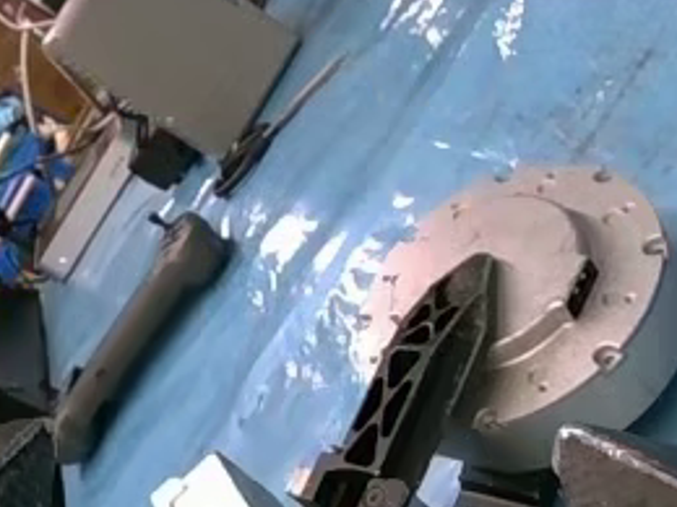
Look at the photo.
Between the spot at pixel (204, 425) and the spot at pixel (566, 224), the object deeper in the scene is the spot at pixel (204, 425).
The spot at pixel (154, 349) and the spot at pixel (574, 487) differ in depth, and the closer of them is the spot at pixel (574, 487).
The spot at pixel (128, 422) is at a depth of 0.682 meters.
